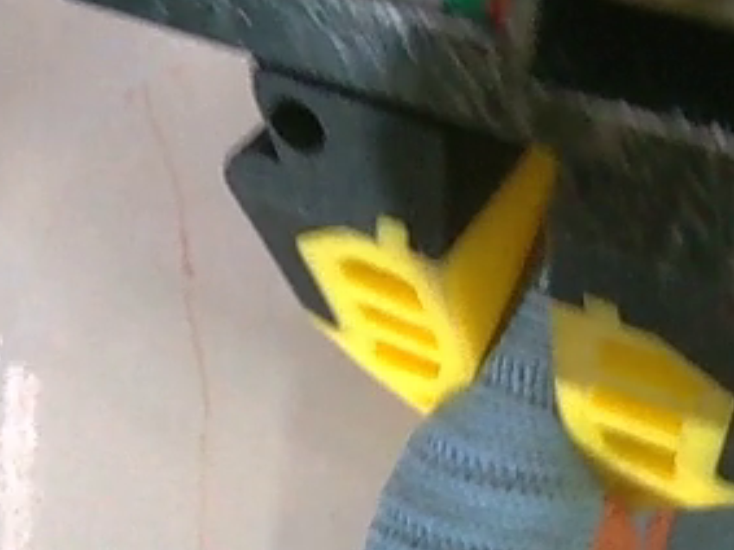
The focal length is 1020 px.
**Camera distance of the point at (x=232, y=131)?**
I'd say 190 millimetres.

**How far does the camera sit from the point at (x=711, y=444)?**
The camera is 104 millimetres from the point at (x=711, y=444).

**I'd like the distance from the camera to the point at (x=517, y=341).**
125 millimetres.

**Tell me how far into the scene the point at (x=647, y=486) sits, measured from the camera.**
124 millimetres or so.

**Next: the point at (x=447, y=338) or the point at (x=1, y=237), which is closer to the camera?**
The point at (x=447, y=338) is closer to the camera.

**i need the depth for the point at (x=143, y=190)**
It's 186 millimetres away.

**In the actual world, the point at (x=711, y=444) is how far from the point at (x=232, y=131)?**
Straight line: 114 millimetres.

